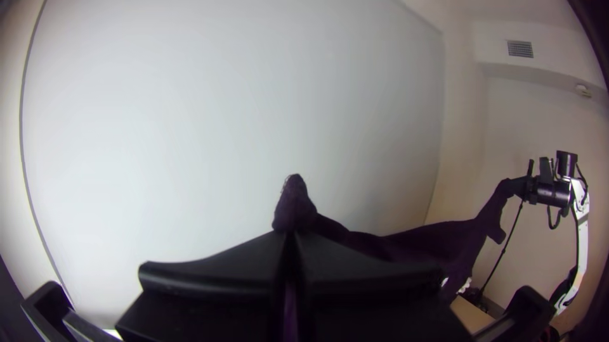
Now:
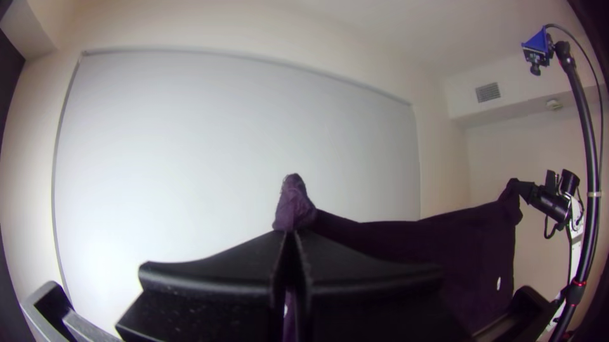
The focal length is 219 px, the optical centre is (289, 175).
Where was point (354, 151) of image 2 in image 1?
[382, 65]
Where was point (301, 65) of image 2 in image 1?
out of view
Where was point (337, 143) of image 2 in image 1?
[363, 52]
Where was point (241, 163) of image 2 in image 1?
[239, 63]
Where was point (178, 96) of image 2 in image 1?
out of view
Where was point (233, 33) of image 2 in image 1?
out of view
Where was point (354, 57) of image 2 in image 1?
out of view
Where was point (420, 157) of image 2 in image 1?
[447, 91]
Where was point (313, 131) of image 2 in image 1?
[335, 33]
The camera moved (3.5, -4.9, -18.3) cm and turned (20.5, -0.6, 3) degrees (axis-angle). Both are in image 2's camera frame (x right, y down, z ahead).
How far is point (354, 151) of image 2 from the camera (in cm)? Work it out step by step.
Same point in image 1: (382, 65)
Lens distortion: too large to triangulate
Estimated depth ≈ 96.4 cm
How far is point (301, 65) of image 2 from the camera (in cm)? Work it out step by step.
Same point in image 1: out of view, so can't triangulate
Estimated depth ≈ 87.6 cm
